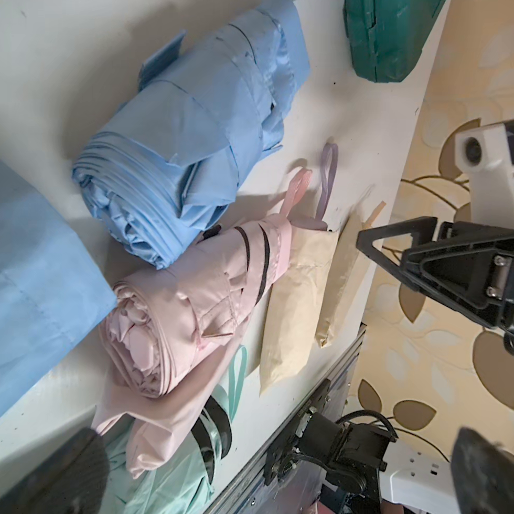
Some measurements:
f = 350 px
Operator: Where is the pink cloth at column 173, row 331 left-right relative to the gripper fingers, and how far (mm)?
Robot: It's 52 mm to the left.
Operator: What's the approach-axis offset to the pink cloth at column 173, row 331 from the fingertips (mm)?
Robot: About 77 mm along the axis.
